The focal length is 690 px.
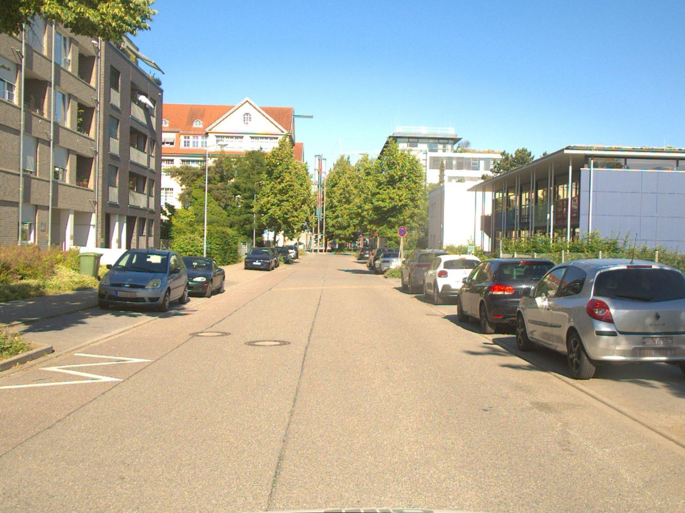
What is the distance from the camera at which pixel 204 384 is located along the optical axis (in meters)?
8.18

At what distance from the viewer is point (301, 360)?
996 cm

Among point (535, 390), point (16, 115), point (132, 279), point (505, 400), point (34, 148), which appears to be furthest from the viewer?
point (34, 148)

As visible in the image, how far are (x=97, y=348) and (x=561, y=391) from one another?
23.3ft

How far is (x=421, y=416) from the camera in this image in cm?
669

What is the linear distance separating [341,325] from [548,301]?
208 inches

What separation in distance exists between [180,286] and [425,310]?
6801 mm

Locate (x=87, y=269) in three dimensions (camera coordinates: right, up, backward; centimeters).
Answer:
(-947, -49, -2573)

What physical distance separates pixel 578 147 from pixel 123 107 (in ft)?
93.4

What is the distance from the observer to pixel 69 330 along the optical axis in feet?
43.1

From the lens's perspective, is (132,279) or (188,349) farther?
(132,279)

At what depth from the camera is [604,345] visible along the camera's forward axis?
8466 mm

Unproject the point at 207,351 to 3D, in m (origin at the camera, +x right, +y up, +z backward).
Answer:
(-2.13, -1.43, -10.96)

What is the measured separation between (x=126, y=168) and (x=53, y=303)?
30.7m

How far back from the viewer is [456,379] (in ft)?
28.7

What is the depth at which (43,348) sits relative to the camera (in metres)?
10.4

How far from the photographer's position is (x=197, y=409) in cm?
687

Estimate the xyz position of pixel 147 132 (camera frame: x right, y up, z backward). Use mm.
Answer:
(-14468, 8777, -51107)

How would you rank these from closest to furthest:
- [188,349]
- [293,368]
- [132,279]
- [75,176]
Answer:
[293,368] → [188,349] → [132,279] → [75,176]

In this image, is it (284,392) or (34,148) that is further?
(34,148)

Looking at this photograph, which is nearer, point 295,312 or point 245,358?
point 245,358

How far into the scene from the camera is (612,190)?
38845 millimetres

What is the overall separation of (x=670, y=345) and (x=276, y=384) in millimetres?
4809
